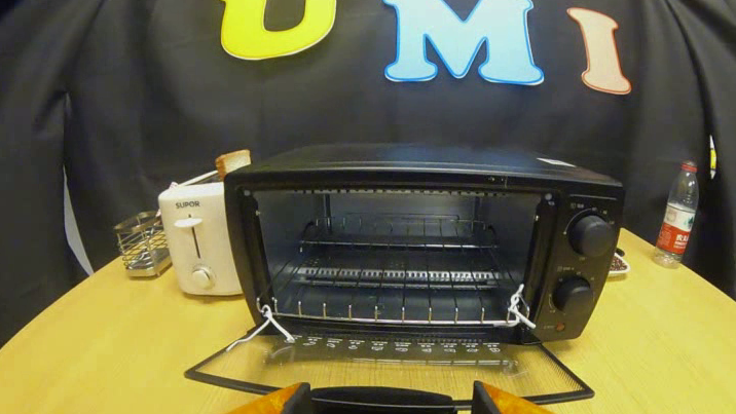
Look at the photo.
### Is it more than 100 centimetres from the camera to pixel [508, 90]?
no

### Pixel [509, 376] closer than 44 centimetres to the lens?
yes

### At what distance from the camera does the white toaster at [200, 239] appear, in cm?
roughly 37 centimetres

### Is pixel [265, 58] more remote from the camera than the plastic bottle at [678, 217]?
yes

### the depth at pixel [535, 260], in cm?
roughly 25 centimetres

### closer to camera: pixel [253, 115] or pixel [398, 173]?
pixel [398, 173]

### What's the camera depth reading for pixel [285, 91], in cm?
roughly 73 centimetres

